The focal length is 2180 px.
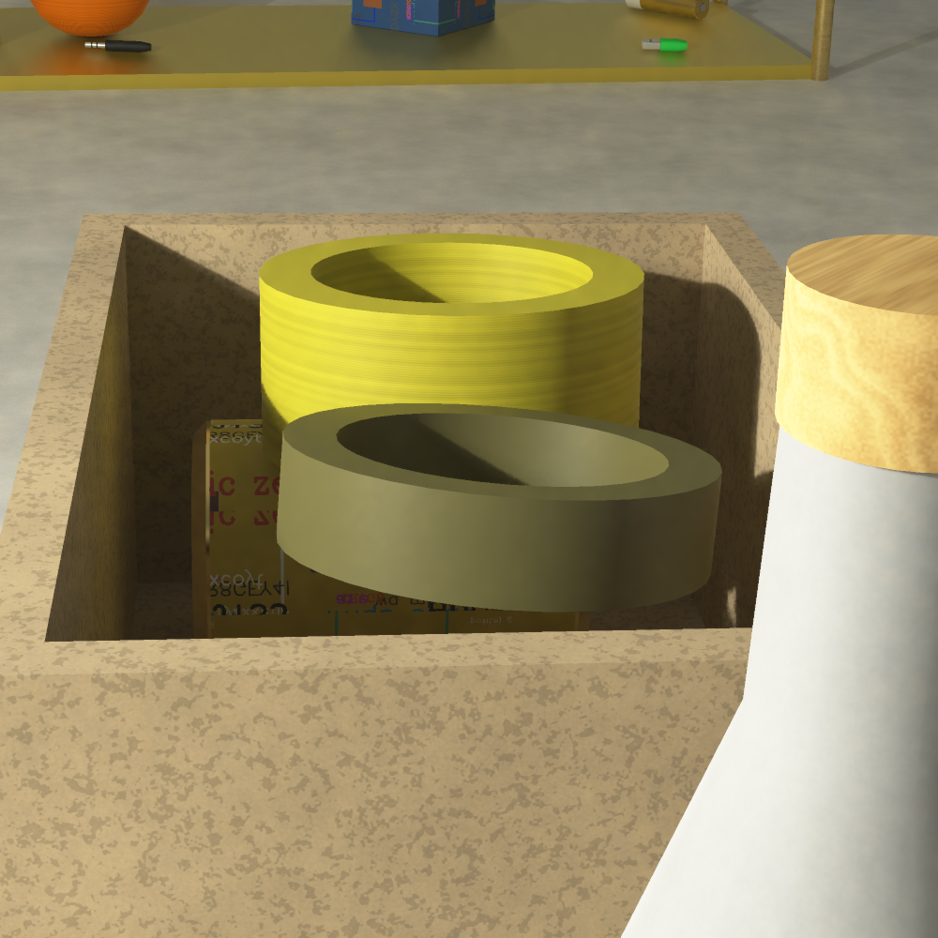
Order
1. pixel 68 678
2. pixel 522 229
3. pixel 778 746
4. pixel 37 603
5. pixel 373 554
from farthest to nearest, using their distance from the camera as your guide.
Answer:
pixel 522 229
pixel 373 554
pixel 37 603
pixel 68 678
pixel 778 746

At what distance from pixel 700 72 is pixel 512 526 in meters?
1.024

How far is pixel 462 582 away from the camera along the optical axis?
1.485 ft

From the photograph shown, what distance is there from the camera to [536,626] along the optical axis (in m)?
0.604

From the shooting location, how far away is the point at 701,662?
0.392 metres

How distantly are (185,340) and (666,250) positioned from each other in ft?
0.487

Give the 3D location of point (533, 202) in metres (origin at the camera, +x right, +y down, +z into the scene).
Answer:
(0.034, -0.139, 1.138)

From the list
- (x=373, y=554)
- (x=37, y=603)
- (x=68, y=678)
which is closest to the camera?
(x=68, y=678)

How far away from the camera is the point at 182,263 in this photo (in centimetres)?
65.1

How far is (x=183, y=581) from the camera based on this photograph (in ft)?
2.265

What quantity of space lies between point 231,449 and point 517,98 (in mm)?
806

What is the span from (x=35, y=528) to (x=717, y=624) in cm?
27.0

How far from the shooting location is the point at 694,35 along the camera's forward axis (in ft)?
5.006

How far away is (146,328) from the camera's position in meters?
0.658

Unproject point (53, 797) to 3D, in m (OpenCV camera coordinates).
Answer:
(-0.074, 0.059, 0.390)

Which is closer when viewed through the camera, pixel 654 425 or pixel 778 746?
pixel 778 746

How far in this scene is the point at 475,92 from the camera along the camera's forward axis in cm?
138.1

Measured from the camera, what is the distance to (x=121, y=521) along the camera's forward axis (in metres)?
0.613

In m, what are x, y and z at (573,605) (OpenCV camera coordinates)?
(0.022, 0.029, 0.456)

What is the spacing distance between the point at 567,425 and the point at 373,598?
0.093 m

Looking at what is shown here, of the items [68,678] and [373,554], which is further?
[373,554]

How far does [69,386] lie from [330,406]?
0.234ft
